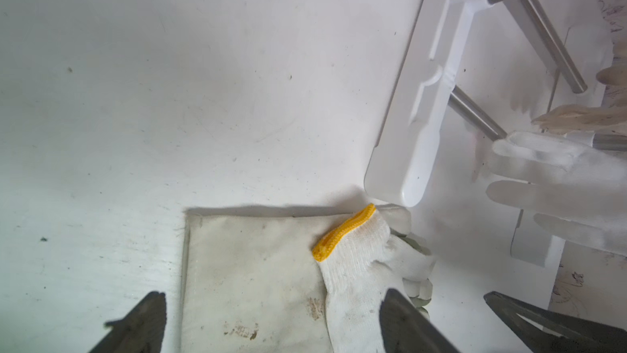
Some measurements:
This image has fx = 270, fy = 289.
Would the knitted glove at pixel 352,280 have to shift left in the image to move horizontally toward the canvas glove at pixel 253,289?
Yes.
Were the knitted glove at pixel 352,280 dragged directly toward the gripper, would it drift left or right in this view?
Left.
